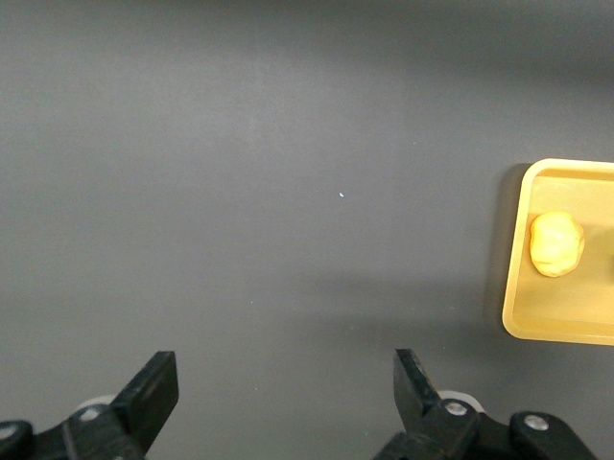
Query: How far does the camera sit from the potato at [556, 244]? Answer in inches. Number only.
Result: 19.7
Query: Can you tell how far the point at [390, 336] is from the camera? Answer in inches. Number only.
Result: 22.6
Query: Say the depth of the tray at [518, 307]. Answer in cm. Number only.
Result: 55.8
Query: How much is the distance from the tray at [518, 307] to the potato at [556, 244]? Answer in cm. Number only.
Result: 11.3
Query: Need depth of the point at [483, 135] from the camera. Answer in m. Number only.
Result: 0.528
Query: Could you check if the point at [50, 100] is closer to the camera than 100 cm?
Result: yes
